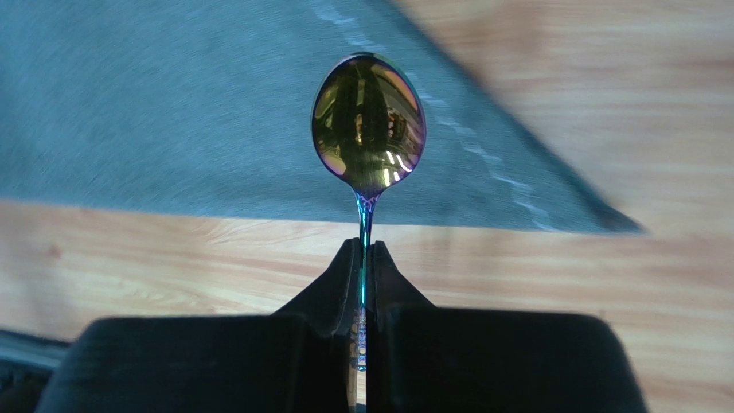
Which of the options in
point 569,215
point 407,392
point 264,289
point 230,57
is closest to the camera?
point 407,392

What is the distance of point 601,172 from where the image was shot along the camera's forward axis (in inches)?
7.83

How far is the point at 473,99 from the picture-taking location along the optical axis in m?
0.205

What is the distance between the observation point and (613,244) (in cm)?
20.9

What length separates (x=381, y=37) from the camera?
20.9 cm

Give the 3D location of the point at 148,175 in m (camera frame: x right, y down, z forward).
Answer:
(-0.173, -0.024, 0.297)

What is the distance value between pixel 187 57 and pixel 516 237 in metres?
0.245

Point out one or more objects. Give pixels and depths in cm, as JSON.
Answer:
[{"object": "spoon", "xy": [369, 125], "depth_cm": 11.2}]

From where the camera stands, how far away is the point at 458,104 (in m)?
0.209

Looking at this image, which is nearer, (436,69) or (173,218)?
(436,69)

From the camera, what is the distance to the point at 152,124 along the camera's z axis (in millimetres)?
278

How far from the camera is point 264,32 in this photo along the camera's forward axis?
8.97 inches

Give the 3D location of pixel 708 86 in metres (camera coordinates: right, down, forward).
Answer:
(0.163, -0.056, 0.173)

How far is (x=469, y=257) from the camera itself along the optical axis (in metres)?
0.239

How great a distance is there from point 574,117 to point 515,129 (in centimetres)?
2.9

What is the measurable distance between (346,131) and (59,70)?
302mm

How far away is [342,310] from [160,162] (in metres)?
0.267

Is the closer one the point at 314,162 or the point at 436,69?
the point at 436,69
